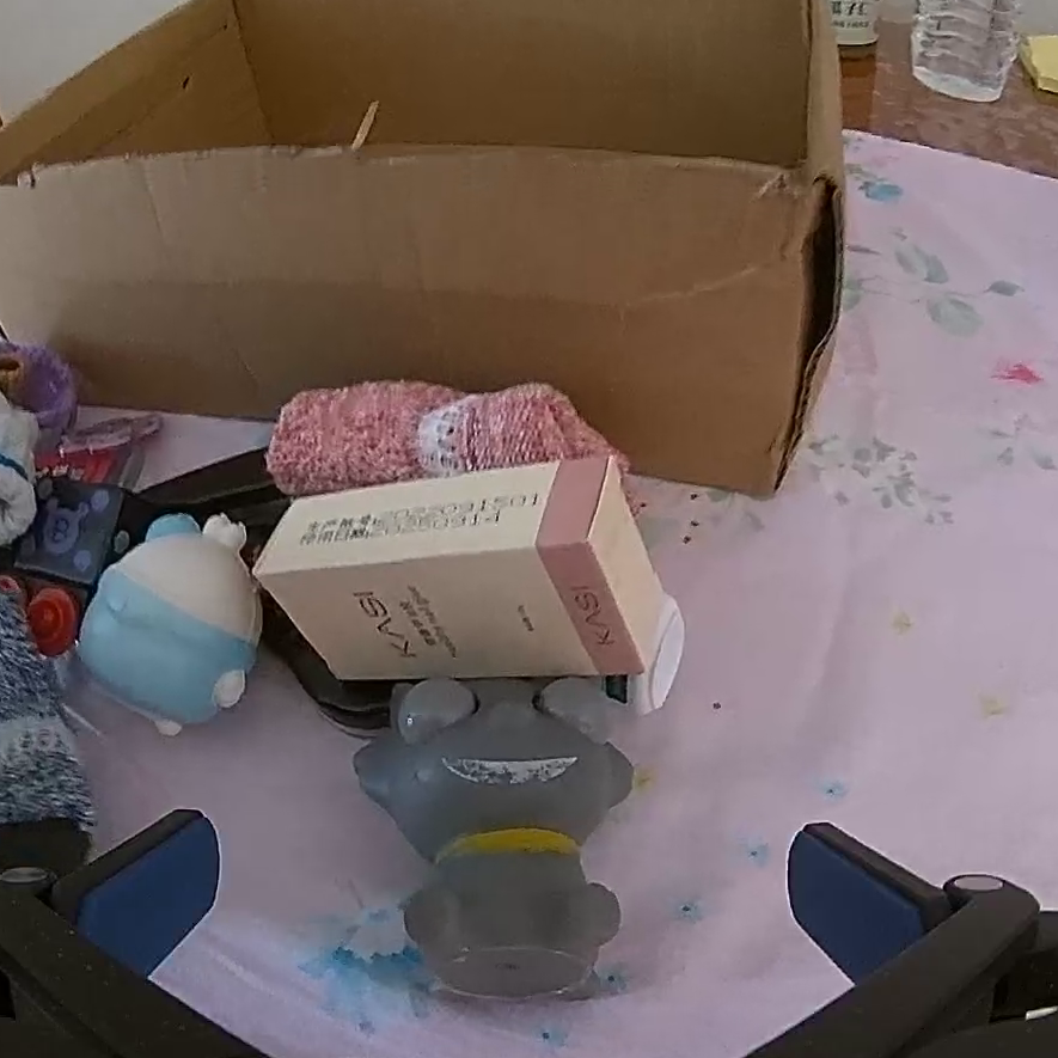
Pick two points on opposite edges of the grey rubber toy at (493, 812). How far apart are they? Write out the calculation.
Real size ≈ 6.5 cm
Edges: (492, 680), (495, 997)
Size in the image = √((495 − 492)² + (997 − 680)²) = 317 px
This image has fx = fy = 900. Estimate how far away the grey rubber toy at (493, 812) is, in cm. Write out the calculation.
Depth = focal length × real size ÷ size in the image = 900 × 6.5 ÷ 317 = 18.5 cm
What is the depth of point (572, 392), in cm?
23.5
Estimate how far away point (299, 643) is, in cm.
22.6
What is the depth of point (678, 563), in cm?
24.0
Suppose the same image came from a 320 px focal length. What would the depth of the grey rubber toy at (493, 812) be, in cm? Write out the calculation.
Depth = focal length × real size ÷ size in the image = 320 × 6.5 ÷ 317 = 6.6 cm
